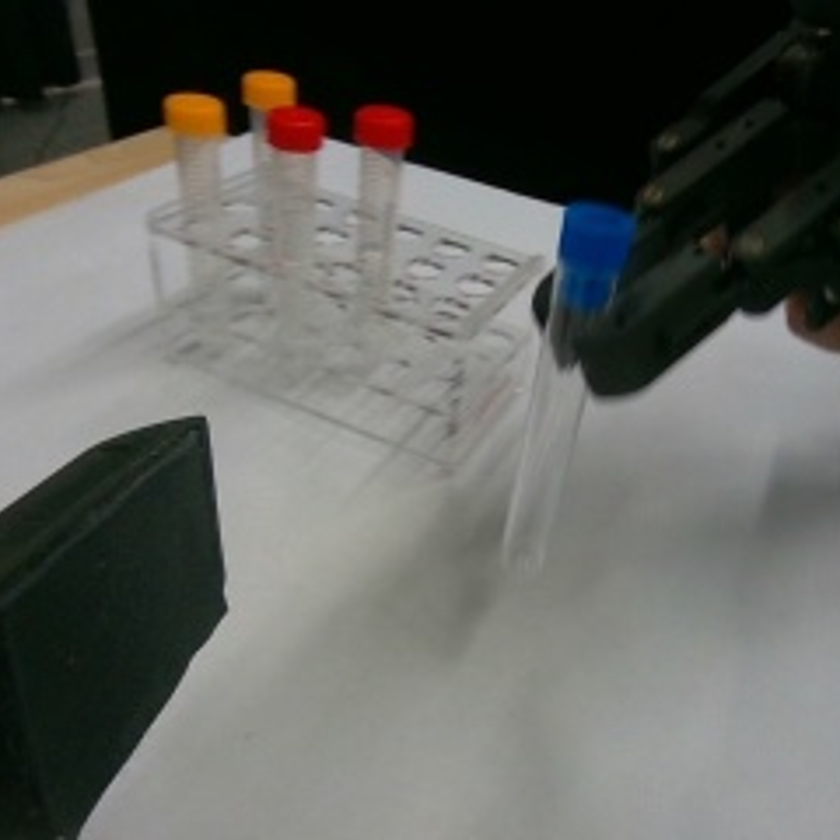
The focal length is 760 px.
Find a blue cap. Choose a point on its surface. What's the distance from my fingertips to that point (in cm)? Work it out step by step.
Where the fingertips would meet: pixel (580, 464), depth ≈ 11.2 cm
Blue cap: pixel (596, 239), depth ≈ 16.4 cm
Ahead = object depth - fingertip depth = 16.4 - 11.2 = 5.2 cm
Right of the fingertips ≈ 0.8 cm
Down from the fingertips ≈ -4.6 cm
Total distance = √(ahead² + right² + down²) = √(5.2² + 0.8² + (-4.6)²) = 7.0 cm
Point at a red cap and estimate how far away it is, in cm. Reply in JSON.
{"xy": [383, 124], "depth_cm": 28.9}
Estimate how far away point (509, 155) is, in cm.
106.2
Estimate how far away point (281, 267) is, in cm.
30.6
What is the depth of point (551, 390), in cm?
19.1
